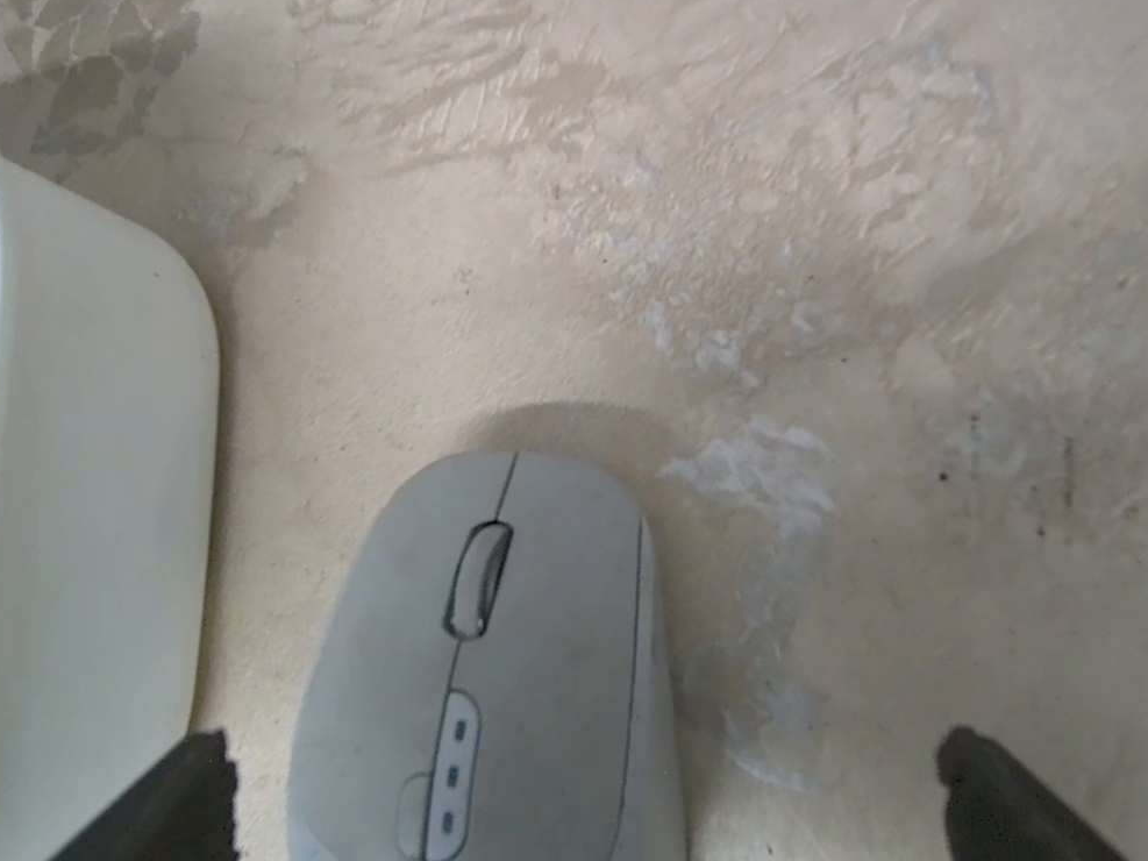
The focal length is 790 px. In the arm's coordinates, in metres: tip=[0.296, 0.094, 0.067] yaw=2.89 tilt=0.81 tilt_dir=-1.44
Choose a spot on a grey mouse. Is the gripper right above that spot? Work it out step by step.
Grey mouse: pixel (496, 716)
Spot straight below the gripper: (667, 738)
Gap right in the picture ~ -0.025 m
Gap up in the picture ~ 0.003 m
Picture right, in the arm's axes = (cos(yaw), sin(yaw)) = (cos(2.89), sin(2.89)) = (-0.969, 0.249)
Picture up, in the arm's axes = (-sin(yaw), cos(yaw)) = (-0.249, -0.969)
Move = gap right * picture right + gap up * picture up = -0.025 * (-0.969, 0.249) + 0.003 * (-0.249, -0.969) = (0.023, -0.009) m
New position = tip + move = (0.296, 0.094) + (0.023, -0.009) = (0.319, 0.085) m
Distance to move = sqrt(0.023**2 + (-0.009)**2) = 0.025 m
Lined up (within 0.02 m)? 0.025 >= 0.02, so no
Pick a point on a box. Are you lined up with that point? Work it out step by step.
Box: pixel (85, 403)
Spot straight below the gripper: (667, 738)
Gap right in the picture ~ -0.105 m
Gap up in the picture ~ 0.051 m
Picture right, in the arm's axes = (cos(yaw), sin(yaw)) = (cos(2.89), sin(2.89)) = (-0.969, 0.249)
Picture up, in the arm's axes = (-sin(yaw), cos(yaw)) = (-0.249, -0.969)
Move = gap right * picture right + gap up * picture up = -0.105 * (-0.969, 0.249) + 0.051 * (-0.249, -0.969) = (0.089, -0.076) m
New position = tip + move = (0.296, 0.094) + (0.089, -0.076) = (0.385, 0.018) m
Distance to move = sqrt(0.089**2 + (-0.076)**2) = 0.117 m
Lined up (within 0.02 m)? 0.117 >= 0.02, so no
